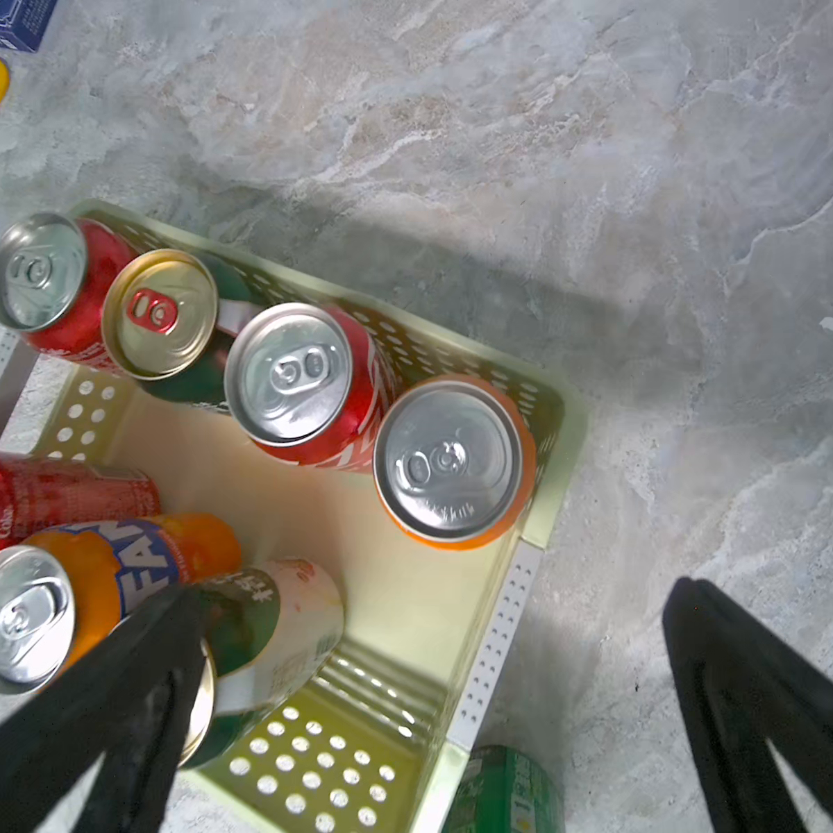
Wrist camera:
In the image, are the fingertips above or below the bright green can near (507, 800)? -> above
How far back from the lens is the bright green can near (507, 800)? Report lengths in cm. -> ~23 cm
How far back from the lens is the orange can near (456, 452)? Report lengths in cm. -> ~17 cm
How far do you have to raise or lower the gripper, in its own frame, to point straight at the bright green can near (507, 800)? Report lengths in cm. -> 17 cm down
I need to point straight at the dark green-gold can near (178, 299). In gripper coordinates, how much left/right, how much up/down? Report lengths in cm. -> 11 cm to the left and 4 cm up
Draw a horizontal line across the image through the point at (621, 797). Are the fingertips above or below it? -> above
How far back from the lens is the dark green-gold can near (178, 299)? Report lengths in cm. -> ~20 cm
